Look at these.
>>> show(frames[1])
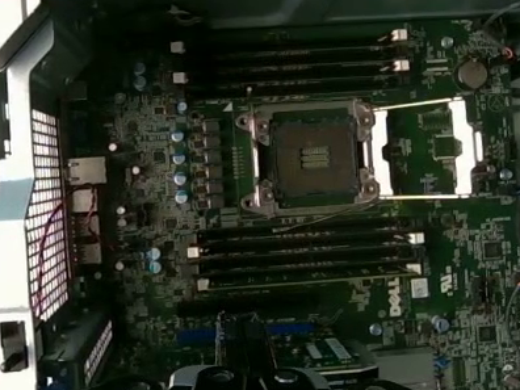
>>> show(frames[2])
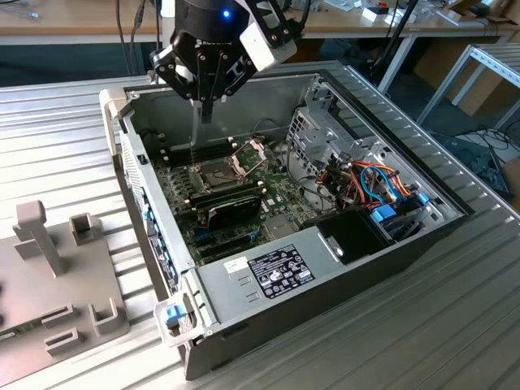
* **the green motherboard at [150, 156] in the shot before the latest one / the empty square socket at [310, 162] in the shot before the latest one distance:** 4.3 in
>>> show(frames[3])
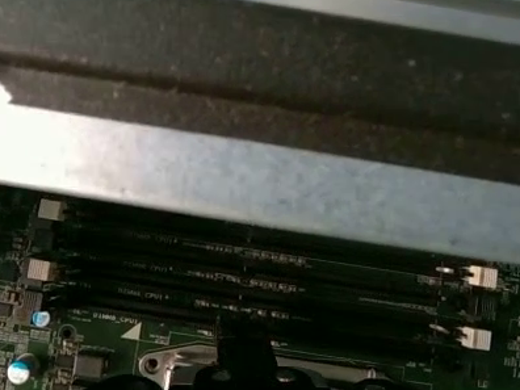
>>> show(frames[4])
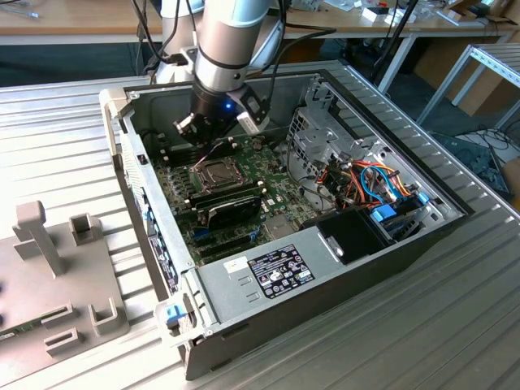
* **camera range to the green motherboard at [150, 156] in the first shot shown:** 13.7 in
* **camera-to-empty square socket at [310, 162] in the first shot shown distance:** 14.2 in
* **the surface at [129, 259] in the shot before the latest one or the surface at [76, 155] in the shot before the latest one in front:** the surface at [76, 155] in the shot before the latest one
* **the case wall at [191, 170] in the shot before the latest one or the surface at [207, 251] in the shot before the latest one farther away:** the surface at [207, 251] in the shot before the latest one
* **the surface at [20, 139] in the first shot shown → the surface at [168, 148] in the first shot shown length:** 5.7 in
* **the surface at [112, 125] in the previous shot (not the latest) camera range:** 1.7 in
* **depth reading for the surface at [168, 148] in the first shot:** 13.7 in
